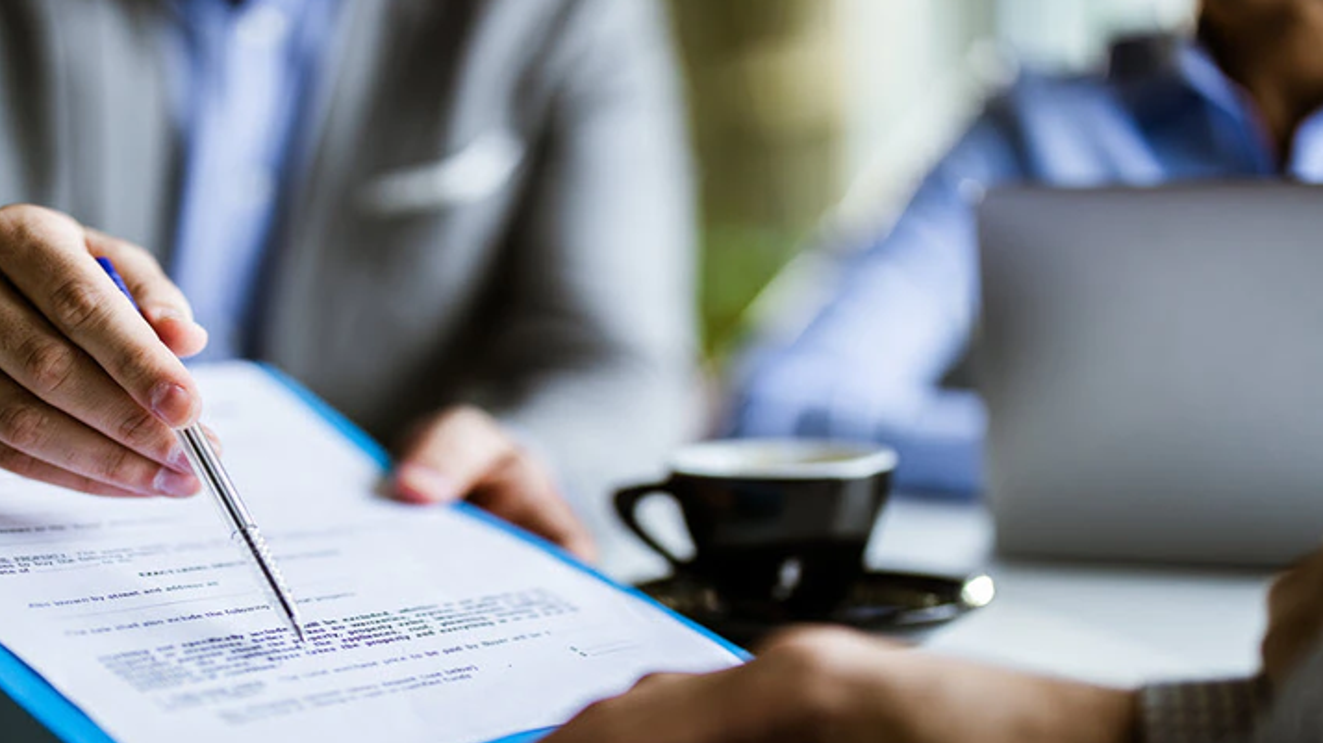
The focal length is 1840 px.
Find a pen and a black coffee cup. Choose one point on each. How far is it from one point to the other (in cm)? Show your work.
Pen: at (223, 490), depth: about 56.5 cm
Black coffee cup: at (771, 517), depth: about 66.8 cm
Gap across the image: about 18.2 cm
Depth gap = 66.8 - 56.5 = 10.3 cm
Straight-line distance = sqrt(gap across the image^2 + depth gap^2) = sqrt(18.2^2 + 10.3^2) = 20.9 cm
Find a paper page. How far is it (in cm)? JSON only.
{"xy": [212, 617], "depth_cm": 55.3}
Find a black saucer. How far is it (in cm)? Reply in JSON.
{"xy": [856, 608], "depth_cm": 65.8}
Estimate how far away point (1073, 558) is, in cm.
78.9
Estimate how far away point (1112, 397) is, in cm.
74.0
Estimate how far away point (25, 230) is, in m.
0.60
